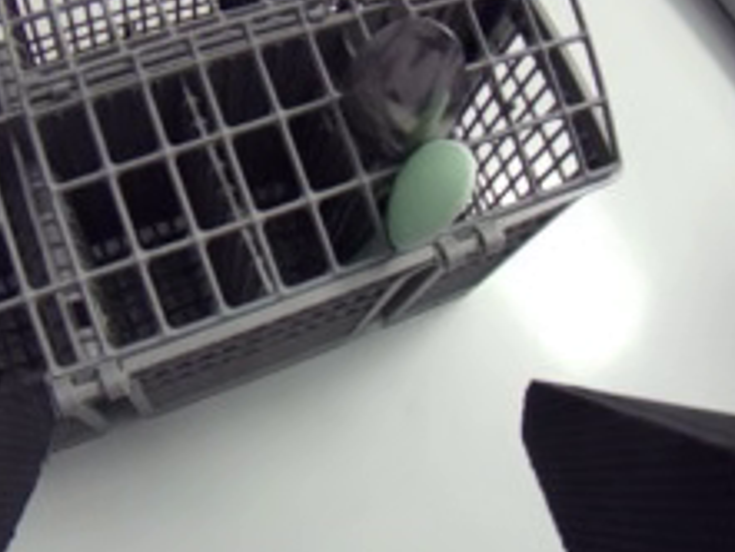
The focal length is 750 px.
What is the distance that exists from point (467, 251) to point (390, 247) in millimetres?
21

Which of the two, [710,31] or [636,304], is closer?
[636,304]

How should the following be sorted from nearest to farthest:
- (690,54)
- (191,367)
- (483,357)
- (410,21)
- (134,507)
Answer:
(410,21), (191,367), (134,507), (483,357), (690,54)

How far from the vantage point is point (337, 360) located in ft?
0.983

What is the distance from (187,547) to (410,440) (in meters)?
0.096

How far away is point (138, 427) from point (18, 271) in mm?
130

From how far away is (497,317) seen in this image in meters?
0.319

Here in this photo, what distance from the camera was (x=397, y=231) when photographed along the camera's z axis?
0.590ft

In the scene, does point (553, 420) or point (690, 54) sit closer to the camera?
point (553, 420)

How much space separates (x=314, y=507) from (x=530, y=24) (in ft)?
0.620

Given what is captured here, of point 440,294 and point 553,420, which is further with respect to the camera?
point 440,294

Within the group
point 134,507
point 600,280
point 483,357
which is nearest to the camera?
point 134,507

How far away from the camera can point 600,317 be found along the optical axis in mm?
330

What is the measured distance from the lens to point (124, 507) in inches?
10.41

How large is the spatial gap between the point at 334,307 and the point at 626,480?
147 millimetres

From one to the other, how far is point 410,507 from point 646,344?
132 mm

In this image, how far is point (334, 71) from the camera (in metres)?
0.210

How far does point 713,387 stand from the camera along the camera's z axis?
0.331 m

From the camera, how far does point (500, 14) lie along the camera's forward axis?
0.215 meters

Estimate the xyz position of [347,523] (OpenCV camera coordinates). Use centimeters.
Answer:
(-0.6, 9.6, 28.0)

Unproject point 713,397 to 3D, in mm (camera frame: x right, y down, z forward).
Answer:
(165, 60, 330)

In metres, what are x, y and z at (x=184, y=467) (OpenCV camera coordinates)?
(-0.068, 0.073, 0.274)

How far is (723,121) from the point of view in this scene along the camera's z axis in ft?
1.256
